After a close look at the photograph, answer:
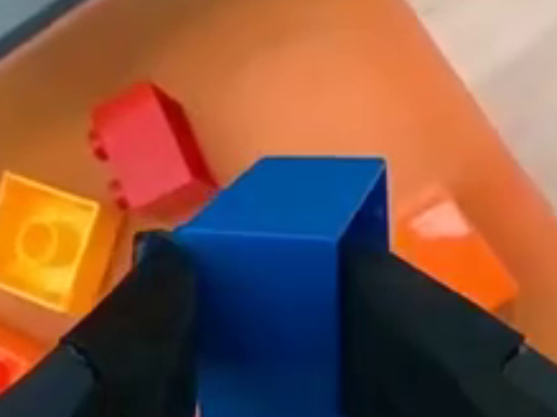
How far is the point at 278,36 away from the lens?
0.806 feet

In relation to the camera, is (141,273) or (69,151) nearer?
(141,273)

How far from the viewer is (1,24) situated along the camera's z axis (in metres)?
1.216

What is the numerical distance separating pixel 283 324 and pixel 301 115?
149mm

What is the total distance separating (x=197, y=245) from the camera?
0.330 ft

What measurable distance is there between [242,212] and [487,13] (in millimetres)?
156

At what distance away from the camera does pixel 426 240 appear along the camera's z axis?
0.199m

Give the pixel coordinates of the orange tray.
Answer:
[380, 13]

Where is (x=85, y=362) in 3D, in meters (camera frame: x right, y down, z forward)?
(-0.017, 0.013, 0.072)

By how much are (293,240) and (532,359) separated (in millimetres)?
31

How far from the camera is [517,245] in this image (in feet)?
0.659

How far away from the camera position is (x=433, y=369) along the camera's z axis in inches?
2.87

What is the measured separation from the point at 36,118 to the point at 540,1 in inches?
5.72

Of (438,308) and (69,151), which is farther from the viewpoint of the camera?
(69,151)

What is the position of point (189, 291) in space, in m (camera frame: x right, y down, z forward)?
(-0.010, 0.009, 0.090)

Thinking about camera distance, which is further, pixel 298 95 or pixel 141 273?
pixel 298 95

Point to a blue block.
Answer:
(281, 306)

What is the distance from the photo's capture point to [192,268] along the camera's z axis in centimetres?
9.6

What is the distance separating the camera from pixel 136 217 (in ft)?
0.788
